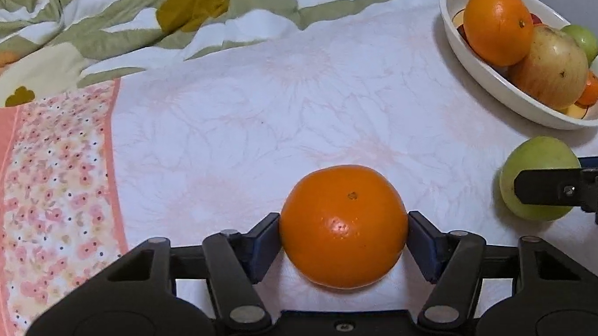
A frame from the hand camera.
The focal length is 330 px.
Planning a pinch grasp on the orange at (343, 226): how wide is it?
The real width of the orange at (343, 226) is roughly 0.055 meters.
Compute the depth of the orange at (343, 226) in camera coordinates.
The orange at (343, 226) has a depth from the camera of 0.124 meters.
